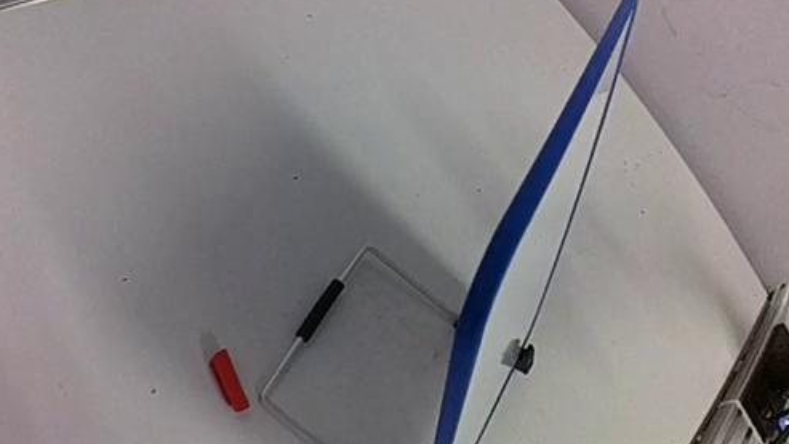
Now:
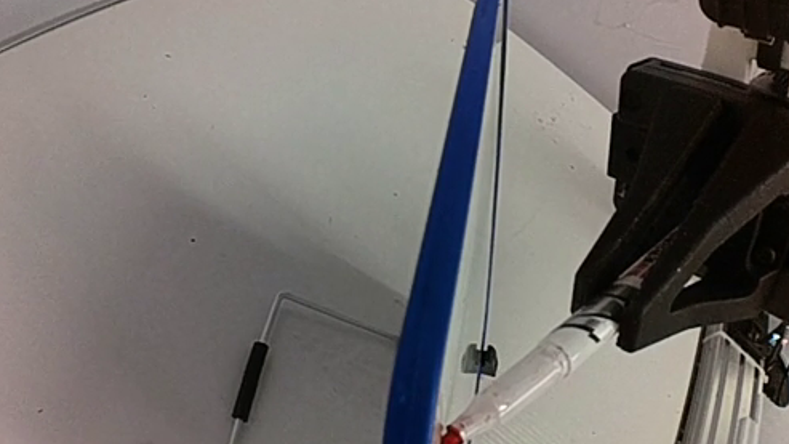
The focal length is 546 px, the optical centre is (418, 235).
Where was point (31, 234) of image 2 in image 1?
[156, 133]
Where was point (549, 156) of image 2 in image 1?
[625, 196]
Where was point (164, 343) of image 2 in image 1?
[248, 255]
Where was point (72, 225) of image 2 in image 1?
[195, 136]
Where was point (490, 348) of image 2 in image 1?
[530, 347]
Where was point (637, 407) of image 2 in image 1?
[639, 441]
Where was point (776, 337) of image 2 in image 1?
[787, 422]
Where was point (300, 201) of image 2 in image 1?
[395, 172]
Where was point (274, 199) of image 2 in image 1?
[374, 164]
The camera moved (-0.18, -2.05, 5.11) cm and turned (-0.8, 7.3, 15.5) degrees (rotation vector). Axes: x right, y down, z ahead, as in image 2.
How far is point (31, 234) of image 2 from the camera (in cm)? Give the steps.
In image 1: (156, 133)
Lens distortion: too large to triangulate
Depth by eye ≈ 31.7 cm
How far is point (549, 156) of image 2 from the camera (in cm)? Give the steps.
In image 1: (625, 196)
Lens distortion: too large to triangulate
Depth by eye ≈ 61.7 cm
